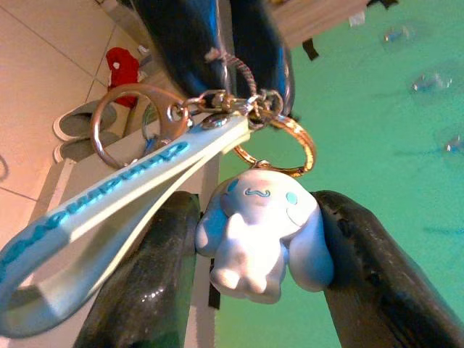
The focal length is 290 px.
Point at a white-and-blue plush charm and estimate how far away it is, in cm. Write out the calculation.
Pixel: (259, 226)
Edge pixels: (243, 172), (277, 300)
Apparent size = √((277 - 243)² + (300 - 172)²) = 132 px
Real size ≈ 3.7 cm
Depth = focal length × real size / apparent size = 290 × 3.7 / 132 = 8.1 cm
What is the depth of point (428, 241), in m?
0.282
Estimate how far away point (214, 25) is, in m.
0.085
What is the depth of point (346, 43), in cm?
47.2
